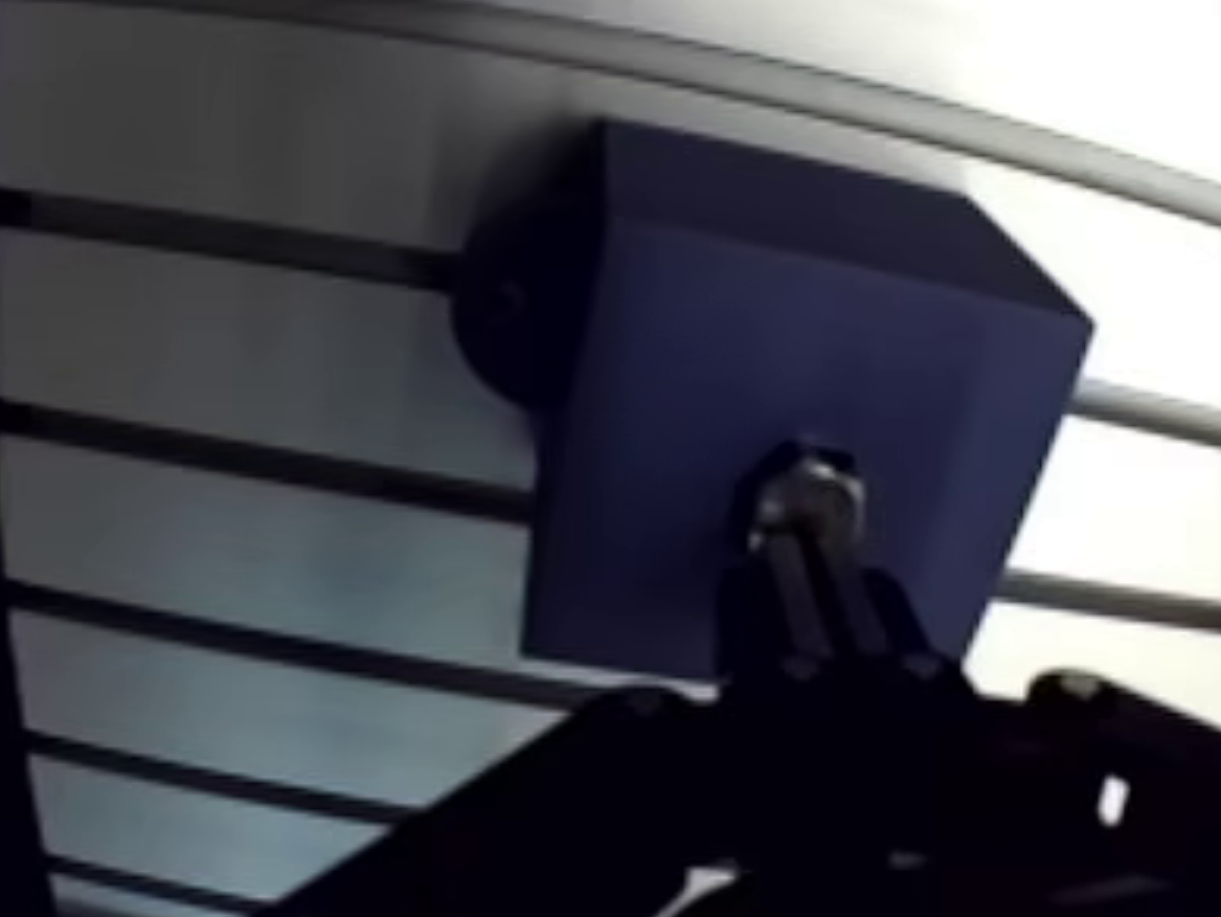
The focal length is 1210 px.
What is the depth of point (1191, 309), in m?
0.239
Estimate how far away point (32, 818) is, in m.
0.317
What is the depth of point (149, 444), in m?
0.262
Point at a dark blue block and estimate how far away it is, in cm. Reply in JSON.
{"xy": [827, 312], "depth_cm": 16.7}
